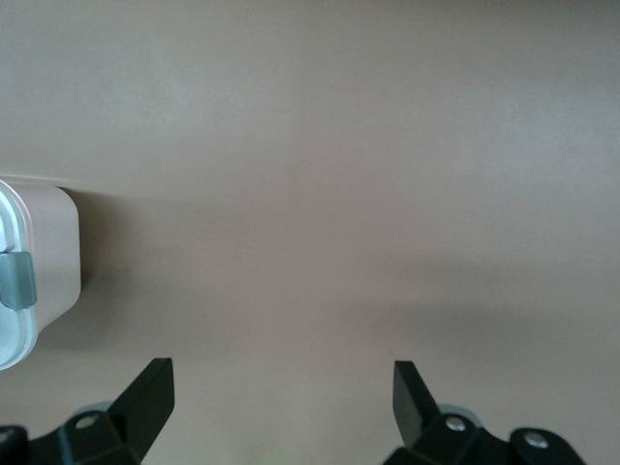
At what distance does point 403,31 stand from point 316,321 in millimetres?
435

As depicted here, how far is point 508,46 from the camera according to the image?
50.8cm

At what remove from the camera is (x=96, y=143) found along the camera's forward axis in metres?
0.539

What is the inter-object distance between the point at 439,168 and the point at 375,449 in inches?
18.63

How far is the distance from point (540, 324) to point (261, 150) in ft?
1.653

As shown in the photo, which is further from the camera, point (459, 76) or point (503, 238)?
point (503, 238)

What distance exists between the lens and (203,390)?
2.002 ft

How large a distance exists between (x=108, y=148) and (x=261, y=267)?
11.09 inches

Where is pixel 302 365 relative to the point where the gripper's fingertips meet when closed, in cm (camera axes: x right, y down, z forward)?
(-0.5, 15.1, 43.6)

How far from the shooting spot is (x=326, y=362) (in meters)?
0.598

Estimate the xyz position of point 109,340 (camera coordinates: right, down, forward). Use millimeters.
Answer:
(-325, 171, 596)

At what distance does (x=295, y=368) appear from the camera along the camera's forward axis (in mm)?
600

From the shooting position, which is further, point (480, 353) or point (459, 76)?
point (480, 353)

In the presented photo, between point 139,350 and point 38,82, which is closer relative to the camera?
point 38,82

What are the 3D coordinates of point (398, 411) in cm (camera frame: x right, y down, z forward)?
(3.3, 6.9, 14.5)

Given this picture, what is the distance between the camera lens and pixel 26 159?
54.3 cm

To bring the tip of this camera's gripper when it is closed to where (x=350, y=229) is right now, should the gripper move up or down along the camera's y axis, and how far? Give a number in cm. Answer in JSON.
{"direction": "up", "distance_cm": 6.7}

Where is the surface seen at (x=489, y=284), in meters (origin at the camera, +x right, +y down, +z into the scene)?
(0.271, 0.077, 0.570)

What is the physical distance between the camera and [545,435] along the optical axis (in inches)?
3.88

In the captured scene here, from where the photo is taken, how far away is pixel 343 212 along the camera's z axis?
1.814 feet

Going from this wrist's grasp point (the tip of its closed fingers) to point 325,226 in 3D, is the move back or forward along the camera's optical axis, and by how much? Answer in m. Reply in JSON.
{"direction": "forward", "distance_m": 0.393}

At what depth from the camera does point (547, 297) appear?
0.573 metres

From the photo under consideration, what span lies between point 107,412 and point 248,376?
51.9 centimetres

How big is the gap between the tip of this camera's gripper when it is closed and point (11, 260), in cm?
41.2

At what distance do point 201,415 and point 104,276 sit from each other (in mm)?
276
